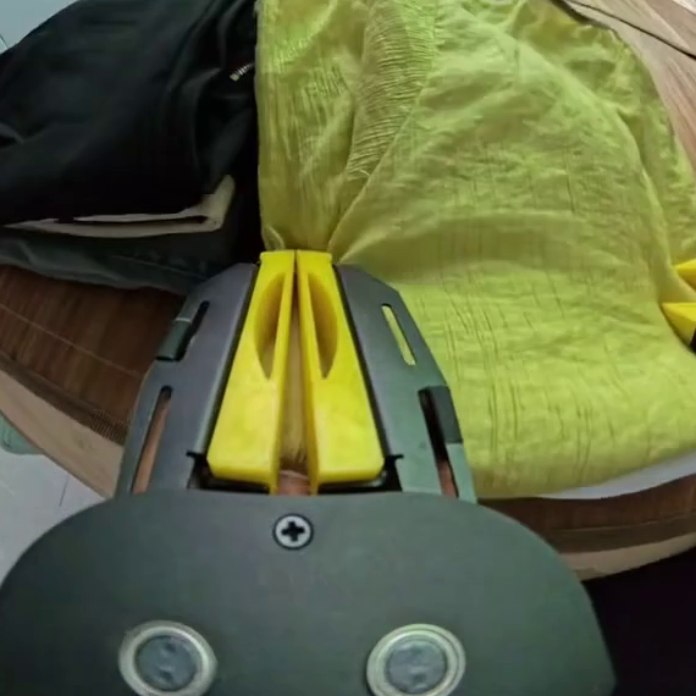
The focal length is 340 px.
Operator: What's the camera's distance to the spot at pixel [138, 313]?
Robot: Approximately 22.6 centimetres.
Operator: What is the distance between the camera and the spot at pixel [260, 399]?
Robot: Maybe 7.8 centimetres.
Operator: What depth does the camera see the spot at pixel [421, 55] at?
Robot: Roughly 14.4 centimetres.
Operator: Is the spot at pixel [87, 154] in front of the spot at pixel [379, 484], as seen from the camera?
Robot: no
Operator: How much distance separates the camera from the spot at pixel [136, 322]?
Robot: It's about 22.5 centimetres away.
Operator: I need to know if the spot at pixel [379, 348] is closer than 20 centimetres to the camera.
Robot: yes
